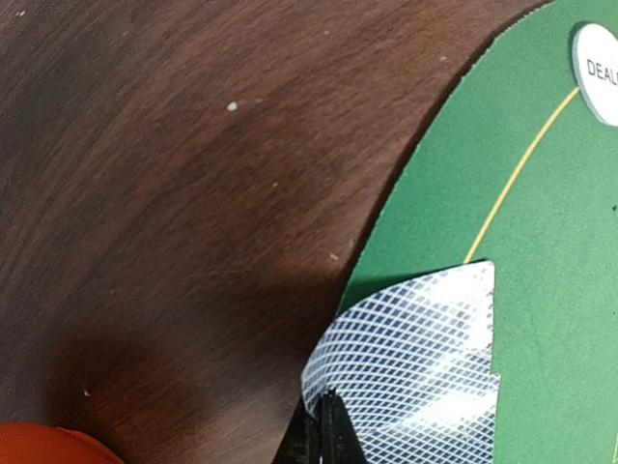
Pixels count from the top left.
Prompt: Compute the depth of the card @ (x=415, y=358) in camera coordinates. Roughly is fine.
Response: about 0.10 m

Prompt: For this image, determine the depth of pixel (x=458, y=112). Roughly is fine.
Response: about 0.09 m

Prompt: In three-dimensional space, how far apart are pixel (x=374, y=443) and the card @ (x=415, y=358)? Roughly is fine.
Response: about 0.04 m

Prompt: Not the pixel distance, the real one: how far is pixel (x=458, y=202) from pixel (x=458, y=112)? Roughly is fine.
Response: about 0.03 m

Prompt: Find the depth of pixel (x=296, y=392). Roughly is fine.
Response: about 0.11 m

